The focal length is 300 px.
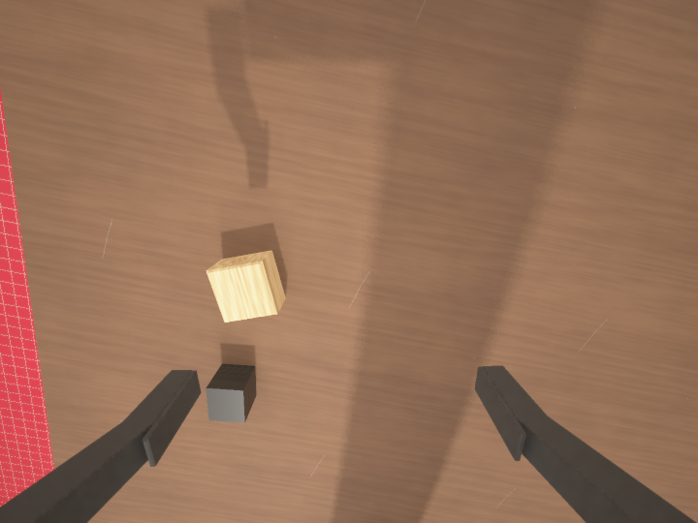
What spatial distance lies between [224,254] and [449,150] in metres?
0.154

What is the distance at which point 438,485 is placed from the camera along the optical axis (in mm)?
260

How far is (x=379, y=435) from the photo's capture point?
0.800ft

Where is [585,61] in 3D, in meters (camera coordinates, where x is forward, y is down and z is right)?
(0.160, -0.106, 0.126)

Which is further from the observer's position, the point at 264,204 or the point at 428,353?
the point at 428,353

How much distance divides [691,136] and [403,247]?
0.172 m

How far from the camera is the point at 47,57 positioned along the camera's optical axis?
0.538 ft

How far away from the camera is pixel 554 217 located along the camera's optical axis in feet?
0.611

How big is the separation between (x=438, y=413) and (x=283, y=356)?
5.07 inches

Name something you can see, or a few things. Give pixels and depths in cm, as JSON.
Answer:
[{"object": "block", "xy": [247, 286], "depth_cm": 17.8}]

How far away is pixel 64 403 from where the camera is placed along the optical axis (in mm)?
239

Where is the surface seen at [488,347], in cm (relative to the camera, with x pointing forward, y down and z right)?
(21.6, 6.2, 10.0)

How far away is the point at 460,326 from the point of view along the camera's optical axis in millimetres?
211

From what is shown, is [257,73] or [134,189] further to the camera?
[134,189]

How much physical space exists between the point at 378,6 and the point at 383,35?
0.51 inches

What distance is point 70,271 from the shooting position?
20.3 cm

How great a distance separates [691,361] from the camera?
0.712ft

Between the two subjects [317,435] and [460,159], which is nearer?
[460,159]
